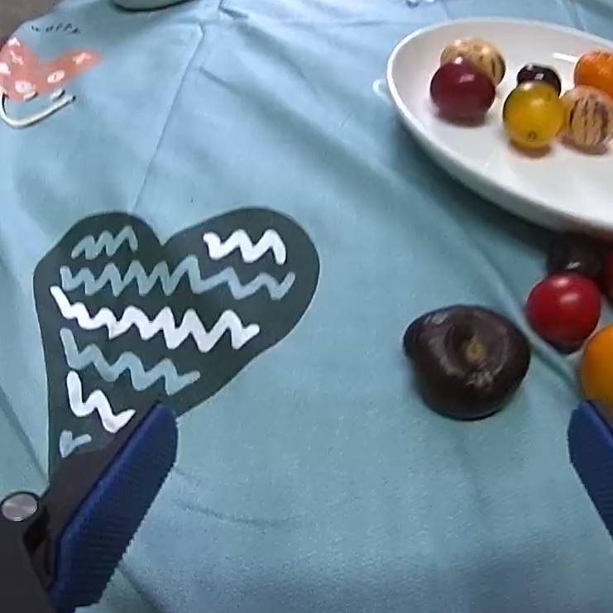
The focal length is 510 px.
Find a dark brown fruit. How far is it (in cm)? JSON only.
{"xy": [469, 356], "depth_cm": 18.4}
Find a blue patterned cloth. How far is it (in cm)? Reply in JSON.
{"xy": [363, 598], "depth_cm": 13.7}
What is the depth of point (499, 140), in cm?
30.5
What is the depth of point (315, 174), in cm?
28.0
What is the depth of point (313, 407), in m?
0.19
